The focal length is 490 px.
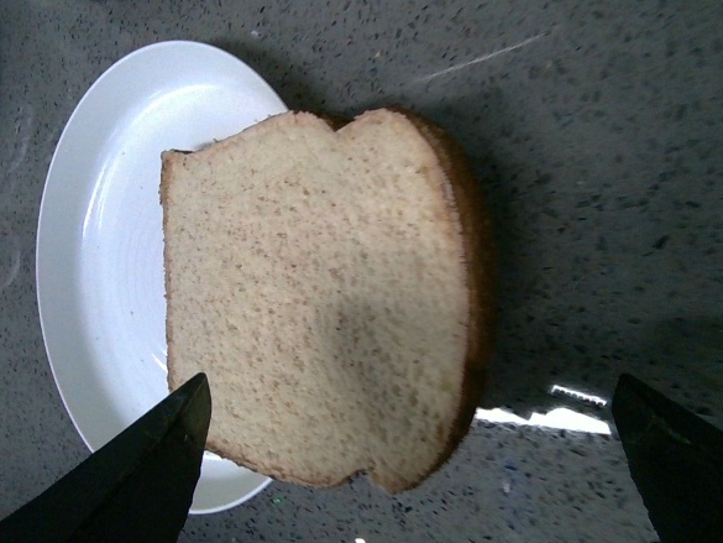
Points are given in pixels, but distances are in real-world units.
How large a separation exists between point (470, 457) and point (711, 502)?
0.250 feet

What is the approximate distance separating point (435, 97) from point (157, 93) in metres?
0.122

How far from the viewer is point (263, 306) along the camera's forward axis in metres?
0.149

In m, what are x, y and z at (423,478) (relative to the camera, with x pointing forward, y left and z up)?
(0.111, -0.014, -0.047)

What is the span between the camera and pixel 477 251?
10.5 centimetres

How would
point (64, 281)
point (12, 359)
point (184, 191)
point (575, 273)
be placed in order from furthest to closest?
point (12, 359), point (64, 281), point (184, 191), point (575, 273)

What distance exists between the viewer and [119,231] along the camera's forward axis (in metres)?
0.235

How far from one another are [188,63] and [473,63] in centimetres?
10.8

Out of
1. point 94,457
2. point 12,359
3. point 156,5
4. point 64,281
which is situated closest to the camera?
point 94,457

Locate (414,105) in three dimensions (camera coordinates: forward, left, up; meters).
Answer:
(0.153, -0.017, 0.052)

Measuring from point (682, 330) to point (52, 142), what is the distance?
1.014 ft

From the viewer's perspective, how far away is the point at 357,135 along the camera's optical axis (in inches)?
4.63

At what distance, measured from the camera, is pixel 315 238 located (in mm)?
131

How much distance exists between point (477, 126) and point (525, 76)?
1.8cm

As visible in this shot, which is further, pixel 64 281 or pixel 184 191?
pixel 64 281

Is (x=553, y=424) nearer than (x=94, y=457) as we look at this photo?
No

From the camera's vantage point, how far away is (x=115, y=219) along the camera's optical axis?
0.775 feet

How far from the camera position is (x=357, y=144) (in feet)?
0.388

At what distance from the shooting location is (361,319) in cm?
12.4

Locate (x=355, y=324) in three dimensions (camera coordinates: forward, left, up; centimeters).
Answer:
(12.5, 0.2, -1.3)

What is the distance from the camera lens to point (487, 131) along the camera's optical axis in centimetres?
14.1

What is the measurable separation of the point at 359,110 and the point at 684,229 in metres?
0.101

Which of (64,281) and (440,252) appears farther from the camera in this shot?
(64,281)
